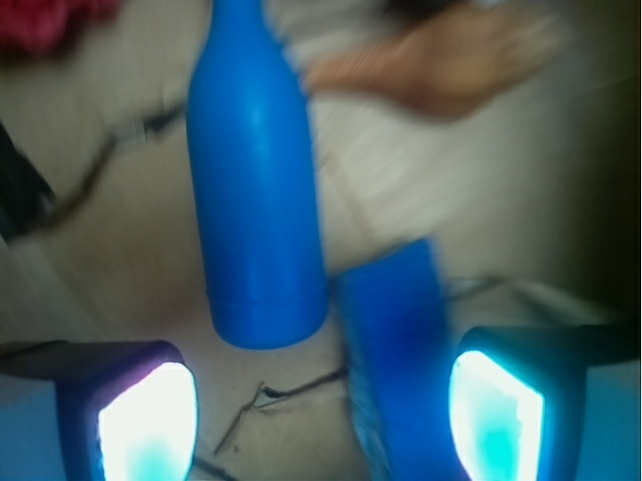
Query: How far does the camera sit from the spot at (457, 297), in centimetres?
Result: 12.6
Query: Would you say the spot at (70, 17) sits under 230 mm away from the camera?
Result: Yes
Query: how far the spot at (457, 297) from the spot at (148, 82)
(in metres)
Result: 0.135
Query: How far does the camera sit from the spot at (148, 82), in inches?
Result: 4.2
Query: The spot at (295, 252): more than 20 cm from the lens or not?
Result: No
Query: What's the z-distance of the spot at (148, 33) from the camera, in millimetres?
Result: 106
